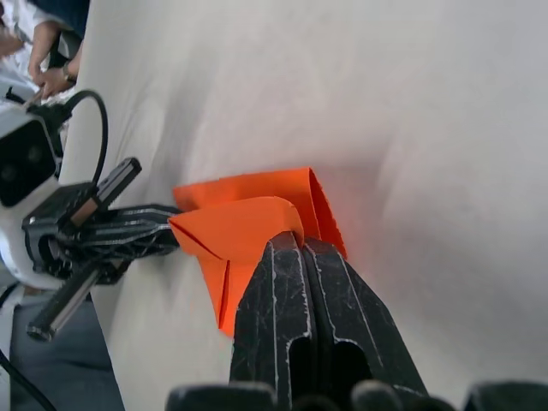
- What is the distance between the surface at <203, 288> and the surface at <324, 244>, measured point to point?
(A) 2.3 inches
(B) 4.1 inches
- (B)
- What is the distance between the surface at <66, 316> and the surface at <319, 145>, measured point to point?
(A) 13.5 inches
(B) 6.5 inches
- (B)
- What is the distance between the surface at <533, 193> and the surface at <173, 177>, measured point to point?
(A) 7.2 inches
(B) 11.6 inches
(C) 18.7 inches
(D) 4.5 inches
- (A)
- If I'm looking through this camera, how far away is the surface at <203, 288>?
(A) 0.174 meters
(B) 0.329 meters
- (A)
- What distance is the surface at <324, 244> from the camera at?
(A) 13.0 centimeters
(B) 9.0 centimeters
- (B)
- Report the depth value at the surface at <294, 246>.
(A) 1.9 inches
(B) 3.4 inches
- (B)
